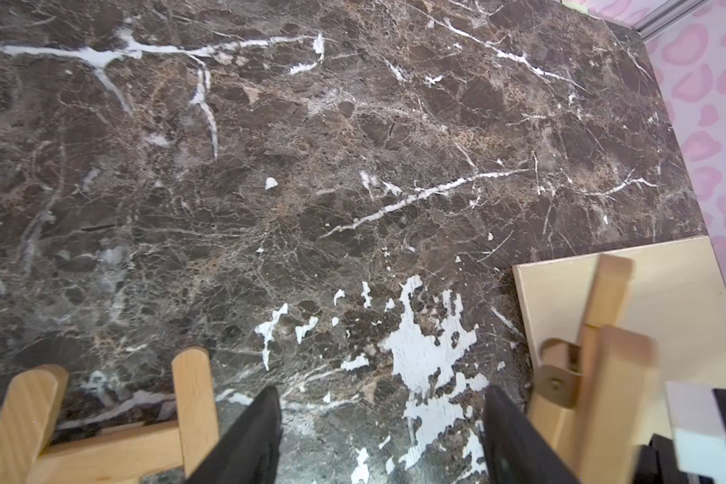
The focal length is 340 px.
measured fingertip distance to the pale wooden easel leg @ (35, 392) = 183 mm
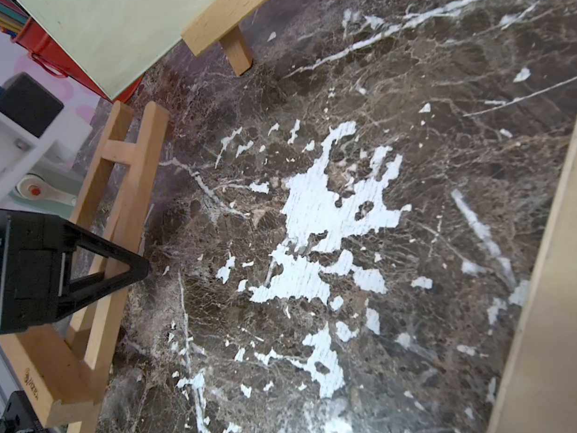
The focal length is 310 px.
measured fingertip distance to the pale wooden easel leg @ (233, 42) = 316 mm
